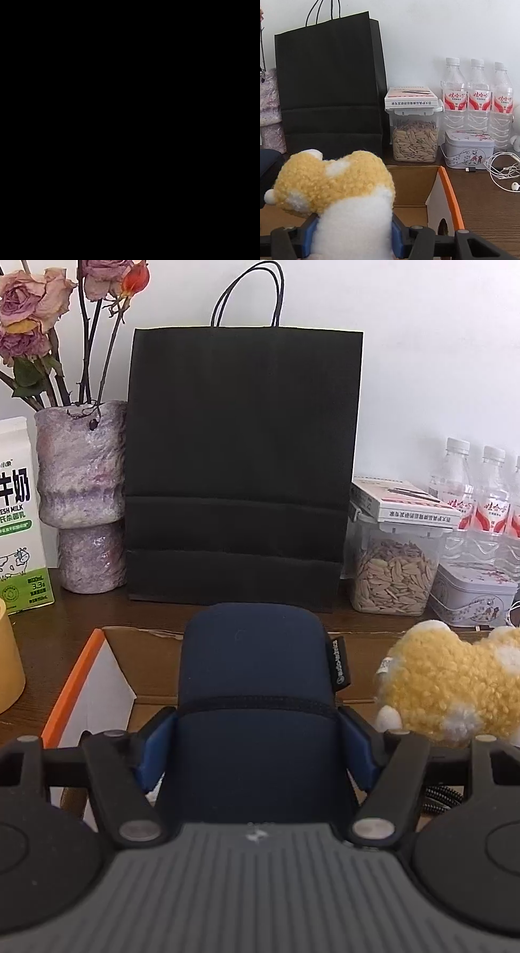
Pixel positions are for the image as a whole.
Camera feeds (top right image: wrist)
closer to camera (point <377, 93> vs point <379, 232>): Point <379, 232>.
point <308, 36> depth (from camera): 0.43m.
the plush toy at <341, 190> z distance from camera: 0.12m.
